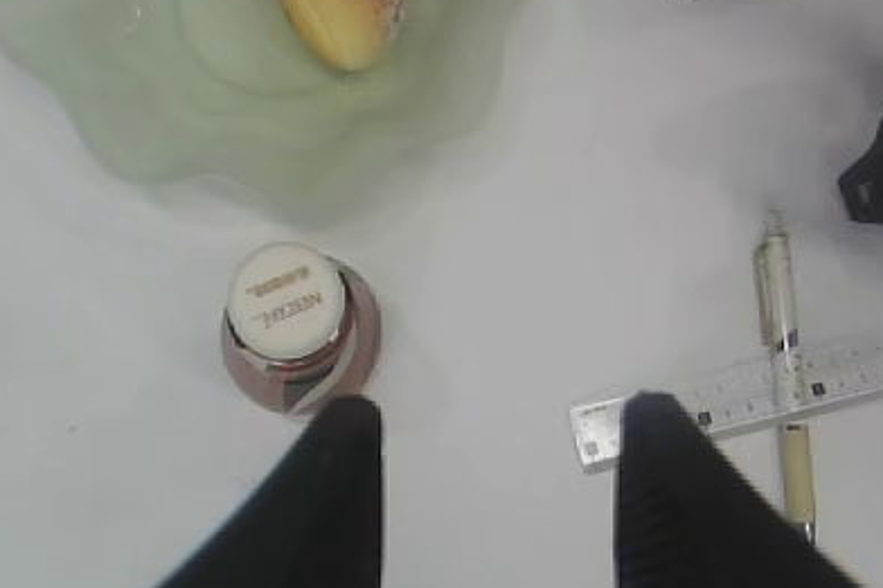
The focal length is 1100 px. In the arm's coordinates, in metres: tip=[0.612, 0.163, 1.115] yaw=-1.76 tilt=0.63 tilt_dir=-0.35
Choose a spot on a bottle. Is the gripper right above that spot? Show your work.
Bottle: pixel (296, 323)
Spot straight below the gripper: (396, 466)
Error right in the image ≈ -0.034 m
Error up in the image ≈ 0.039 m
Image right, in the arm's axes = (cos(yaw), sin(yaw)) = (cos(-1.76), sin(-1.76)) = (-0.188, -0.982)
Image up, in the arm's axes = (-sin(yaw), cos(yaw)) = (0.982, -0.188)
Move = error right × image right + error up × image up = -0.034 × (-0.188, -0.982) + 0.039 × (0.982, -0.188) = (0.045, 0.026) m
Target = tip + move = (0.612, 0.163) + (0.045, 0.026) = (0.657, 0.189) m
Length of the move = √(0.045² + 0.026²) = 0.052 m
Lined up (within 0.02 m)? 0.052 ≥ 0.02, so no
